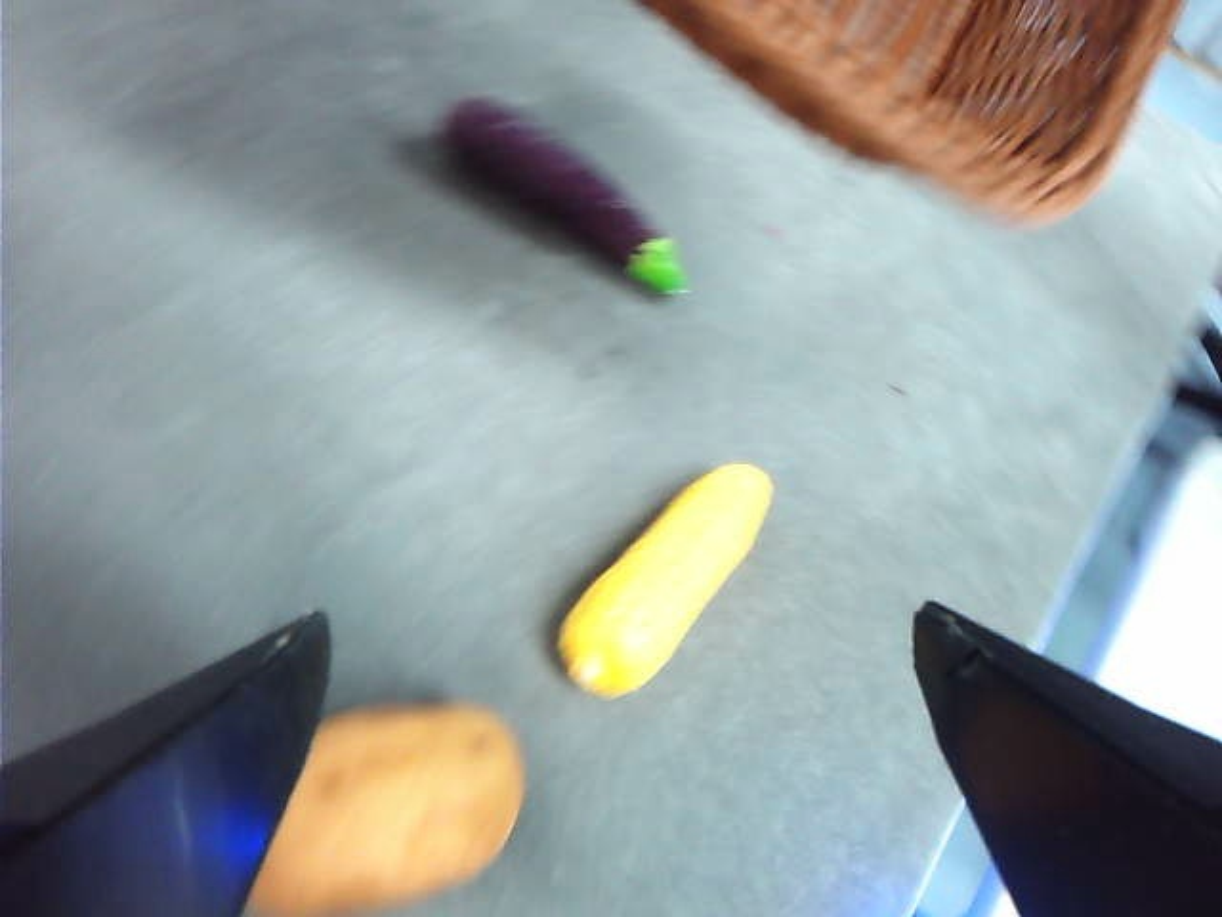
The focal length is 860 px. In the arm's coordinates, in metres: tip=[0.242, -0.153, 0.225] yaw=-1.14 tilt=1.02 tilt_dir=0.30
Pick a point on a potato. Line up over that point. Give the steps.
Potato: at (405, 803)
Spot straight below the gripper: (498, 909)
Gap right in the picture ≈ -0.035 m
Gap up in the picture ≈ 0.017 m
Picture right, in the arm's axes = (cos(yaw), sin(yaw)) = (cos(-1.14), sin(-1.14)) = (0.418, -0.909)
Picture up, in the arm's axes = (-sin(yaw), cos(yaw)) = (0.909, 0.418)
Move = gap right × picture right + gap up × picture up = -0.035 × (0.418, -0.909) + 0.017 × (0.909, 0.418) = (0.001, 0.039) m
Target = tip + move = (0.242, -0.153) + (0.001, 0.039) = (0.243, -0.114) m
Distance to move = √(0.001² + 0.039²) = 0.039 m
Lined up already (within 0.02 m)? 0.039 ≥ 0.02, so no
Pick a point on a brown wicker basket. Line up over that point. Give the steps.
Brown wicker basket: at (1003, 100)
Spot straight below the gripper: (498, 909)
Gap right in the picture ≈ 0.148 m
Gap up in the picture ≈ 0.240 m
Picture right, in the arm's axes = (cos(yaw), sin(yaw)) = (cos(-1.14), sin(-1.14)) = (0.418, -0.909)
Picture up, in the arm's axes = (-sin(yaw), cos(yaw)) = (0.909, 0.418)
Move = gap right × picture right + gap up × picture up = 0.148 × (0.418, -0.909) + 0.240 × (0.909, 0.418) = (0.280, -0.034) m
Target = tip + move = (0.242, -0.153) + (0.280, -0.034) = (0.522, -0.187) m
Distance to move = √(0.280² + (-0.034)²) = 0.282 m
Lined up already (within 0.02 m)? 0.282 ≥ 0.02, so no
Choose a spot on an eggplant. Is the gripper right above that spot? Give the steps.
Eggplant: at (493, 142)
Spot straight below the gripper: (498, 909)
Gap right in the picture ≈ -0.039 m
Gap up in the picture ≈ 0.380 m
Picture right, in the arm's axes = (cos(yaw), sin(yaw)) = (cos(-1.14), sin(-1.14)) = (0.418, -0.909)
Picture up, in the arm's axes = (-sin(yaw), cos(yaw)) = (0.909, 0.418)
Move = gap right × picture right + gap up × picture up = -0.039 × (0.418, -0.909) + 0.380 × (0.909, 0.418) = (0.329, 0.194) m
Target = tip + move = (0.242, -0.153) + (0.329, 0.194) = (0.571, 0.041) m
Distance to move = √(0.329² + 0.194²) = 0.382 m
Lined up (within 0.02 m)? 0.382 ≥ 0.02, so no
